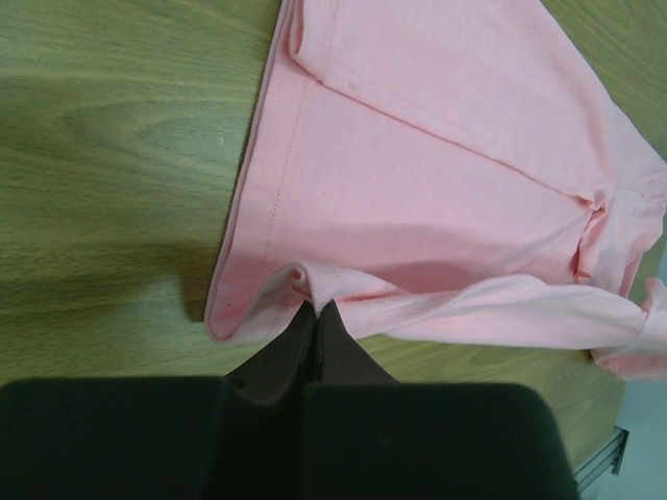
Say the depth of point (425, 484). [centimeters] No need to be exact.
Maybe 3 cm.
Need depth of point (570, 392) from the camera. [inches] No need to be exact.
It's 20 in away.
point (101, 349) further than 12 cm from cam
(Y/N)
Y
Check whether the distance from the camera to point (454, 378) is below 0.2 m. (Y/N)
N
